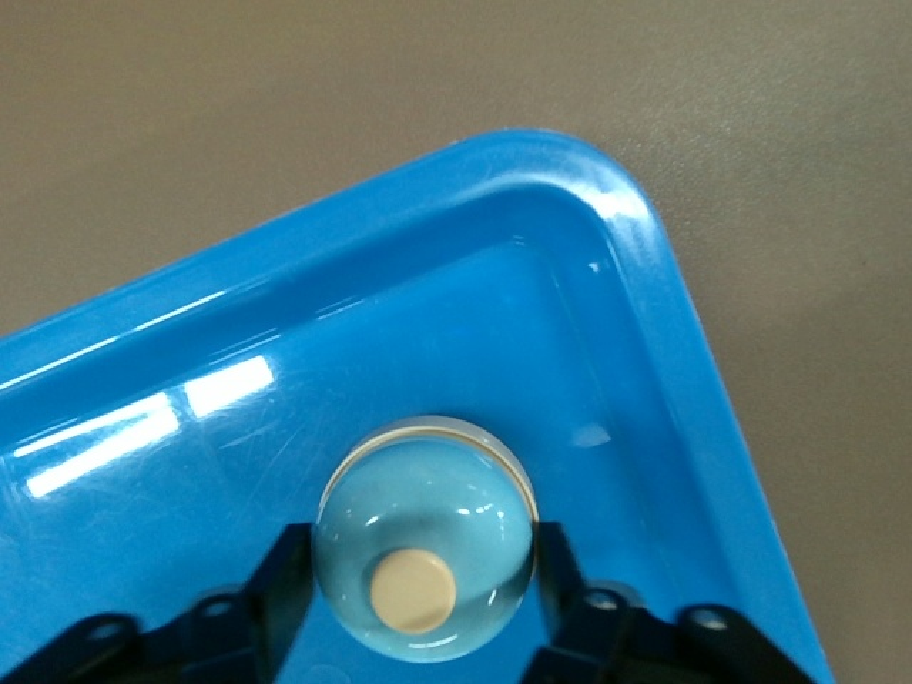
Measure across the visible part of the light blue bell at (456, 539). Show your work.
Physical span ≈ 5.7 cm
Edge pixels: (312, 539), (535, 539)
Span in pixels = 535 − 312 = 223 px
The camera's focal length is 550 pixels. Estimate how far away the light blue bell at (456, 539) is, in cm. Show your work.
Depth = focal length × physical span ÷ span in pixels = 550 × 5.7 ÷ 223 = 14.1 cm
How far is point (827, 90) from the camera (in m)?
0.16
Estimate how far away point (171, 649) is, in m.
0.10
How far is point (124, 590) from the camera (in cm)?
17.6
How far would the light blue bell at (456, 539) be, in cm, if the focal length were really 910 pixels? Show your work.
Depth = focal length × physical span ÷ span in pixels = 910 × 5.7 ÷ 223 = 23.3 cm
